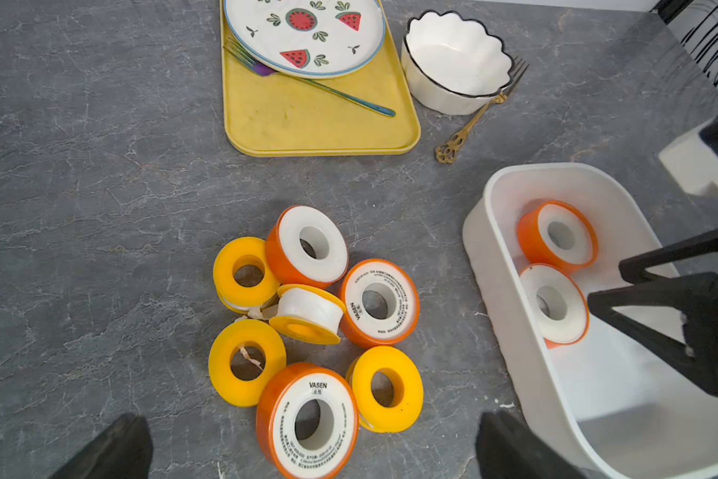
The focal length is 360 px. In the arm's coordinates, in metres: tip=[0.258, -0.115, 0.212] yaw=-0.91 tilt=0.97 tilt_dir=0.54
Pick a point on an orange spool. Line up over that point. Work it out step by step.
Orange spool: pixel (310, 460)
Where the gripper would land: (269, 428)
Error right in the picture ≈ 0.030 m
Error up in the picture ≈ -0.018 m
Picture right, in the arm's axes = (cos(yaw), sin(yaw)) = (cos(-0.91), sin(-0.91)) = (0.614, -0.790)
Picture up, in the arm's axes = (-sin(yaw), cos(yaw)) = (0.790, 0.614)
Move = error right · picture right + error up · picture up = 0.030 · (0.614, -0.790) + (-0.018) · (0.790, 0.614) = (0.004, -0.035) m
Target = tip + move = (0.258, -0.115) + (0.004, -0.035) = (0.262, -0.150) m
Distance to move = √(0.004² + (-0.035)²) = 0.035 m
Lined up before moving (within 0.02 m)? 0.035 ≥ 0.02, so no
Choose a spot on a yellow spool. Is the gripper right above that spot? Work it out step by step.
Yellow spool: pixel (249, 332)
Where the gripper would land: (269, 428)
Error right in the picture ≈ -0.018 m
Error up in the picture ≈ 0.062 m
Picture right, in the arm's axes = (cos(yaw), sin(yaw)) = (cos(-0.91), sin(-0.91)) = (0.614, -0.790)
Picture up, in the arm's axes = (-sin(yaw), cos(yaw)) = (0.790, 0.614)
Move = error right · picture right + error up · picture up = -0.018 · (0.614, -0.790) + 0.062 · (0.790, 0.614) = (0.038, 0.052) m
Target = tip + move = (0.258, -0.115) + (0.038, 0.052) = (0.296, -0.063) m
Distance to move = √(0.038² + 0.052²) = 0.064 m
Lined up (within 0.02 m)? 0.064 ≥ 0.02, so no
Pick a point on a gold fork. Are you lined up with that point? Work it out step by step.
Gold fork: pixel (446, 150)
Where the gripper would land: (269, 428)
Error right in the picture ≈ 0.194 m
Error up in the picture ≈ 0.268 m
Picture right, in the arm's axes = (cos(yaw), sin(yaw)) = (cos(-0.91), sin(-0.91)) = (0.614, -0.790)
Picture up, in the arm's axes = (-sin(yaw), cos(yaw)) = (0.790, 0.614)
Move = error right · picture right + error up · picture up = 0.194 · (0.614, -0.790) + 0.268 · (0.790, 0.614) = (0.331, 0.011) m
Target = tip + move = (0.258, -0.115) + (0.331, 0.011) = (0.589, -0.104) m
Distance to move = √(0.331² + 0.011²) = 0.331 m
Lined up (within 0.02 m)? 0.331 ≥ 0.02, so no
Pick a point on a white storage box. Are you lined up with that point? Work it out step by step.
White storage box: pixel (625, 417)
Where the gripper would land: (269, 428)
Error right in the picture ≈ 0.317 m
Error up in the picture ≈ 0.007 m
Picture right, in the arm's axes = (cos(yaw), sin(yaw)) = (cos(-0.91), sin(-0.91)) = (0.614, -0.790)
Picture up, in the arm's axes = (-sin(yaw), cos(yaw)) = (0.790, 0.614)
Move = error right · picture right + error up · picture up = 0.317 · (0.614, -0.790) + 0.007 · (0.790, 0.614) = (0.200, -0.246) m
Target = tip + move = (0.258, -0.115) + (0.200, -0.246) = (0.458, -0.361) m
Distance to move = √(0.200² + (-0.246)²) = 0.317 m
Lined up (within 0.02 m)? 0.317 ≥ 0.02, so no
